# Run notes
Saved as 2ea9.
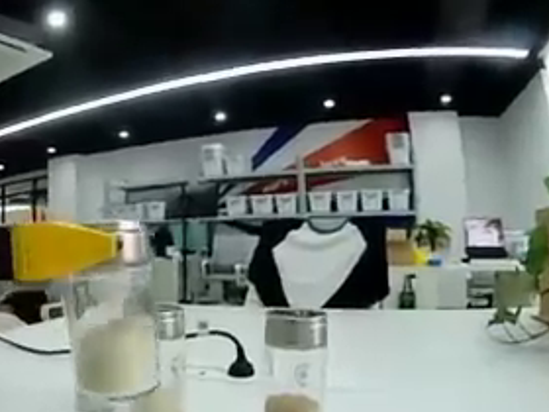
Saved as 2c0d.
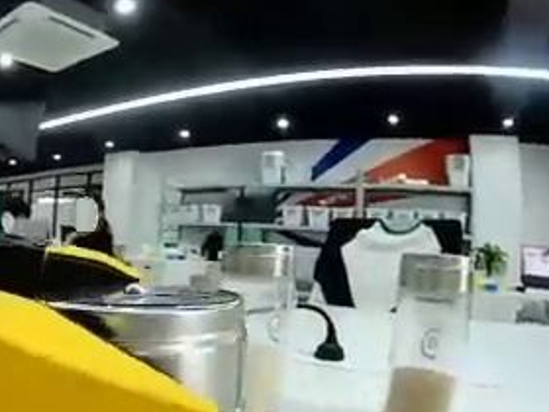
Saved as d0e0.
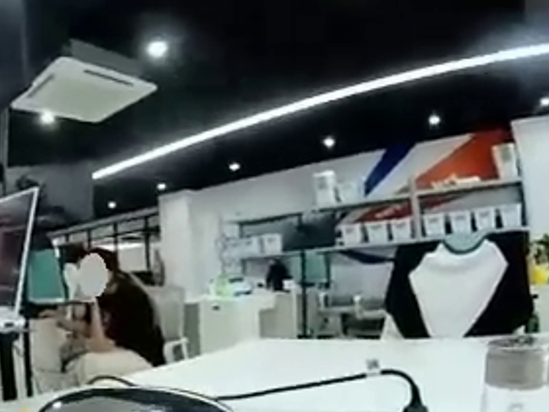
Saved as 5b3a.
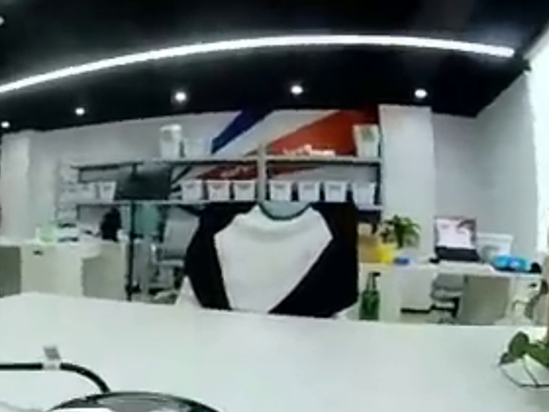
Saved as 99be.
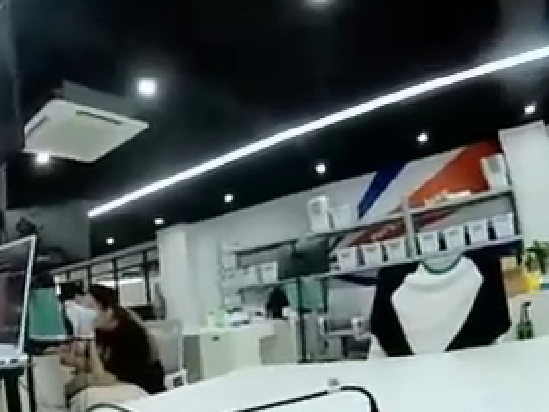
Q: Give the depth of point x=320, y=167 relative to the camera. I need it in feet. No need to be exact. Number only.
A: 19
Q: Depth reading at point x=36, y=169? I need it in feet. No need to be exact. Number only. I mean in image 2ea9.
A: 17
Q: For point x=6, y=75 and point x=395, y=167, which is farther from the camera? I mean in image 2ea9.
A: point x=395, y=167
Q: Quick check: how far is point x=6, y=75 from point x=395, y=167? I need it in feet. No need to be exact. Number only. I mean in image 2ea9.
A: 14
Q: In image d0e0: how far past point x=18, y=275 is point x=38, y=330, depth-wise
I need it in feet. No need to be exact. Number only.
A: 4
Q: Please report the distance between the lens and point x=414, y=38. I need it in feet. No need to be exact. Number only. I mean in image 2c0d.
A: 12
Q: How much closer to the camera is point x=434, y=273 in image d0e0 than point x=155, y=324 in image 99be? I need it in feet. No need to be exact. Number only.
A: 4
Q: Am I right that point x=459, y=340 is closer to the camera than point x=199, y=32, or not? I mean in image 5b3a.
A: yes
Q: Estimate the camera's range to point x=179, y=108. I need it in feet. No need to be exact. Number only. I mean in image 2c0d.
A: 18
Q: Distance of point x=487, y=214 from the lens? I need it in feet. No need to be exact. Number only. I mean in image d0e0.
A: 14
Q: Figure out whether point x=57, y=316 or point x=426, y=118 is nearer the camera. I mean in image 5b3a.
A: point x=57, y=316
